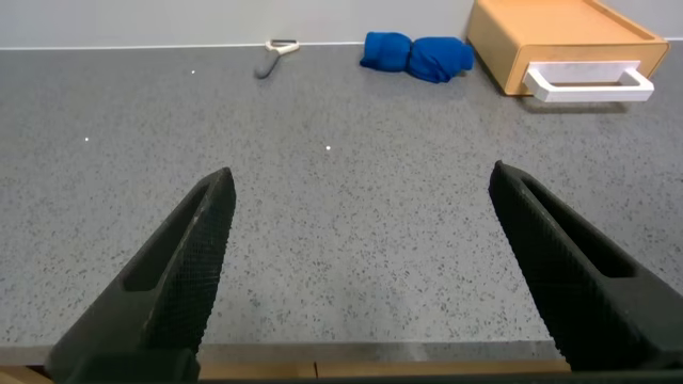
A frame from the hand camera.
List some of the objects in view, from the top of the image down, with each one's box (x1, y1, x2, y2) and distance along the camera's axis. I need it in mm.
- wooden box: [467, 0, 669, 95]; 486 mm
- blue cloth: [361, 32, 474, 83]; 527 mm
- vegetable peeler: [254, 39, 300, 79]; 618 mm

